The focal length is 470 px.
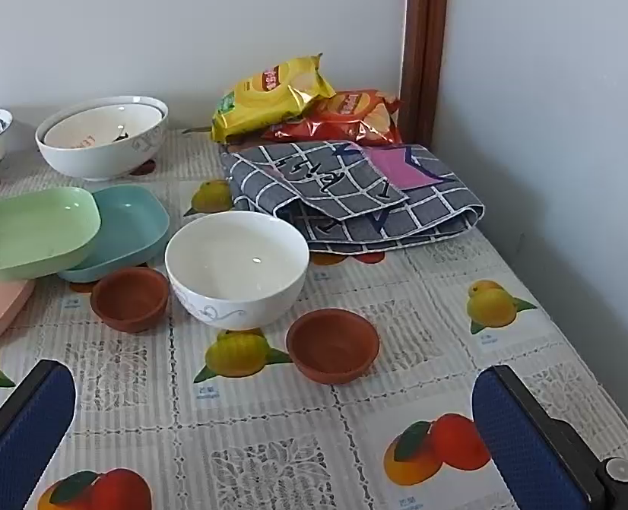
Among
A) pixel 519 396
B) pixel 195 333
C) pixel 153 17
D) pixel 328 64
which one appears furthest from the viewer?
pixel 328 64

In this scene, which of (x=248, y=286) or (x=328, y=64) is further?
(x=328, y=64)

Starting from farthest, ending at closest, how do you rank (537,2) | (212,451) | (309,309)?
(537,2)
(309,309)
(212,451)

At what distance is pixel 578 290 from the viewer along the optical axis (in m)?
0.536

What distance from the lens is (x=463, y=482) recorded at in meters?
0.295

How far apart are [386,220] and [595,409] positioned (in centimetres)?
29.3

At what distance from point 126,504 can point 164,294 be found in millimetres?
183

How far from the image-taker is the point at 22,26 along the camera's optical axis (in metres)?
0.563

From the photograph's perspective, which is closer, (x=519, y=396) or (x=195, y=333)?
(x=519, y=396)

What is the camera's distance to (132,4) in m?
0.606

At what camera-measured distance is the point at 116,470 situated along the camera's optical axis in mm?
285

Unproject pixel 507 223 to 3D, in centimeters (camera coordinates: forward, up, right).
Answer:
(66.5, 4.5, 29.3)

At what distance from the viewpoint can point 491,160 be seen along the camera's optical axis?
0.676 metres

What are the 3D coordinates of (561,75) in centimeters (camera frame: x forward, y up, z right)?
(49.9, 21.8, 31.5)

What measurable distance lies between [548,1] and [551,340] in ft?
1.347

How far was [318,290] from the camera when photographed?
44.6cm

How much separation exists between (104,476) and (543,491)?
0.983 feet

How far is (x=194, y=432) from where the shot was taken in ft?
1.038

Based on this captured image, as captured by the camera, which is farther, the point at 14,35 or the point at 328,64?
the point at 328,64

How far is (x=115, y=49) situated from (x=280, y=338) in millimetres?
541

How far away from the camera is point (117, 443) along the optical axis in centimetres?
30.2

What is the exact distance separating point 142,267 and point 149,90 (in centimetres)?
38.0

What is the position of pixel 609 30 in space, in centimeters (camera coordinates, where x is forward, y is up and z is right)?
(40.5, 24.4, 33.8)
